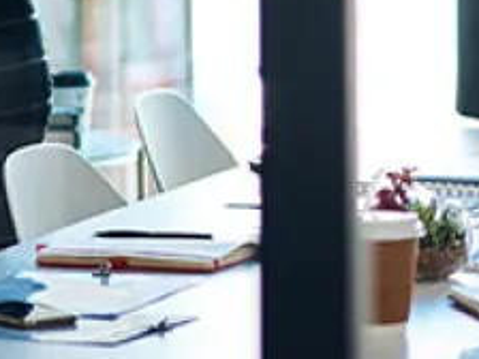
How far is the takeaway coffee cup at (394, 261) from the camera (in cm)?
312.7
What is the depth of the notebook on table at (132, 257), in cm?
371.5
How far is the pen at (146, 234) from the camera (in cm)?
392.7
